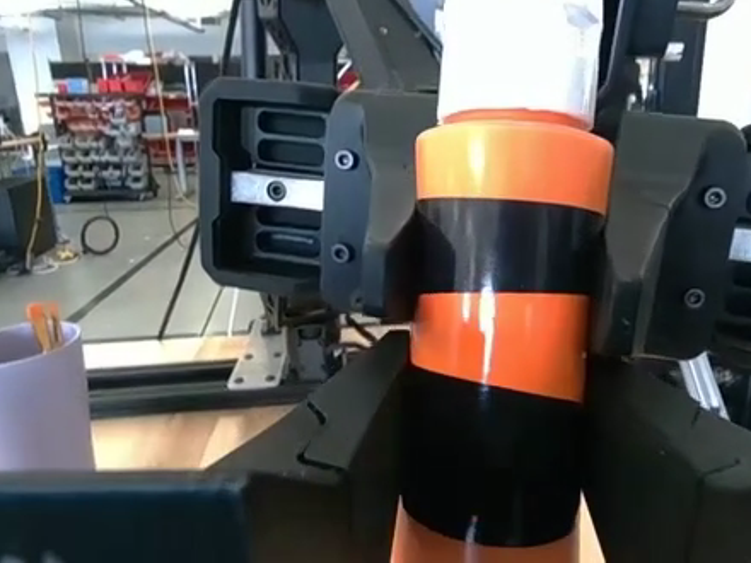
- fingertips to the orange bottle at pixel (511, 161), full move in tool frame pls
- right 0.2 centimeters, up 4.1 centimeters, back 1.2 centimeters
- Along the gripper frame's vertical axis, how far is the white cap at pixel (523, 14) from where the gripper points?
- up 6.2 centimeters
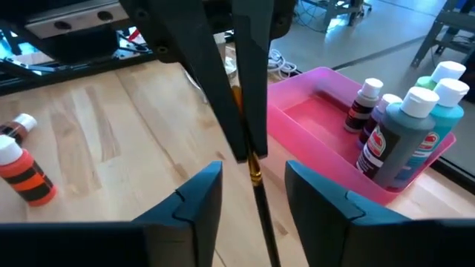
- fingertips to the larger blue bottle at pixel (450, 89), full move in tool frame pls
- right 22.2 centimeters, up 0.7 centimeters, forward 16.4 centimeters
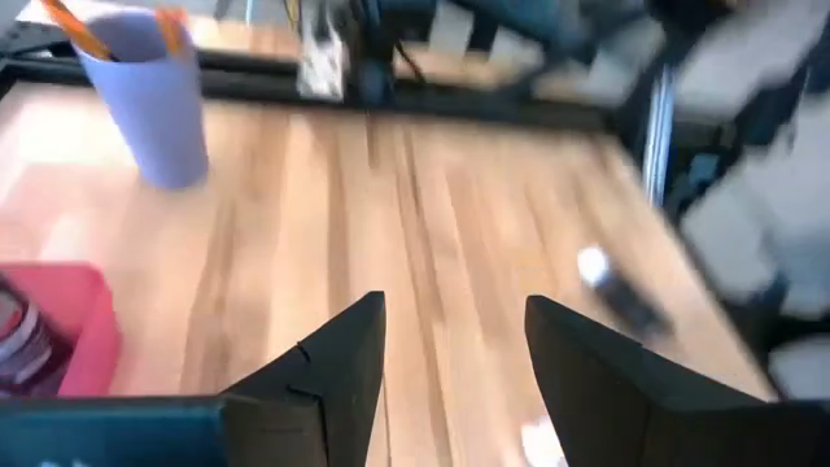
- fingertips to the small brown bottle at pixel (35, 352), full move in tool frame pls
- left 22.8 centimeters, down 8.6 centimeters, forward 10.2 centimeters
